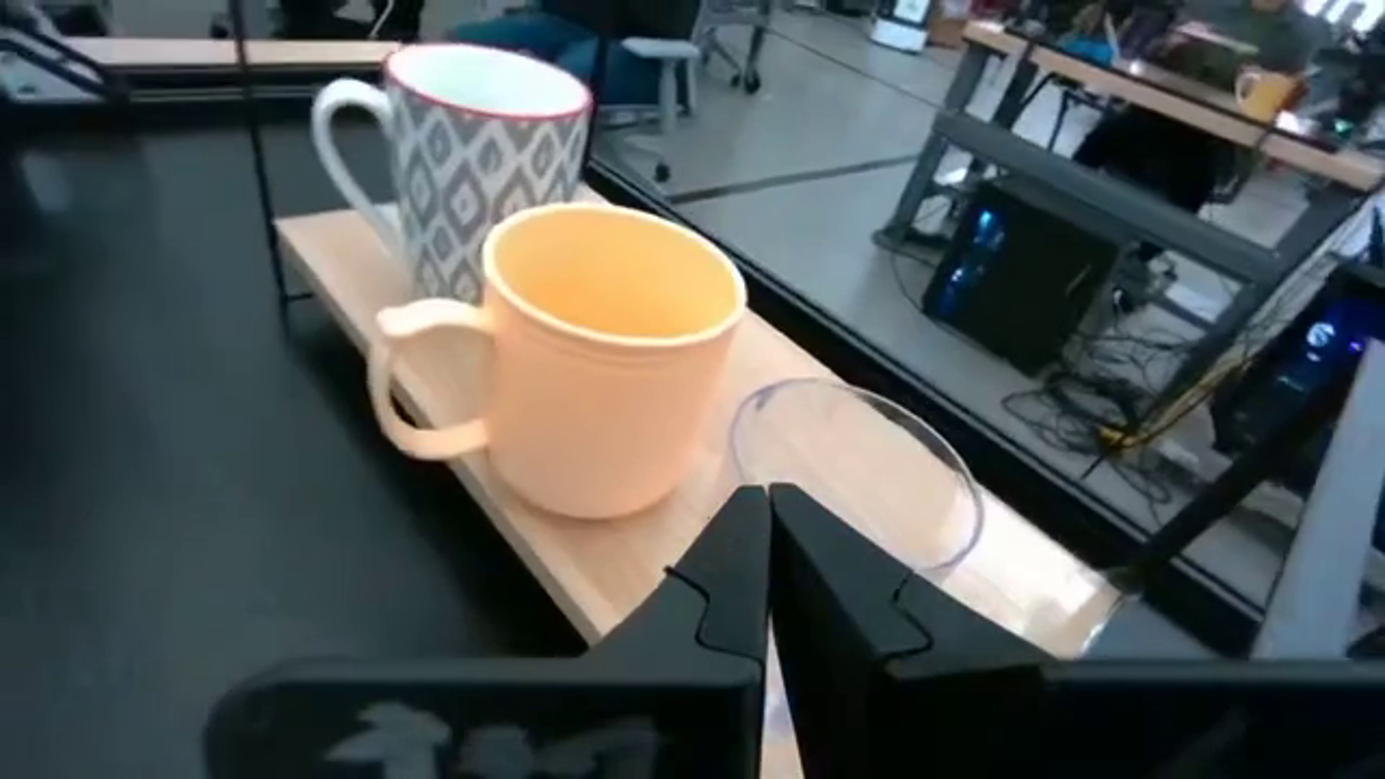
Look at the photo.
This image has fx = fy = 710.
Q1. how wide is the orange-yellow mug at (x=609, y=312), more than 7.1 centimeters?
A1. Yes

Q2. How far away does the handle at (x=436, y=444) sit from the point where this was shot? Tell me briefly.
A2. 24 centimeters or so.

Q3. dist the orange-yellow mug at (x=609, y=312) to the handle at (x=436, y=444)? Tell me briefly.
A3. Around 8 centimeters, point to point.

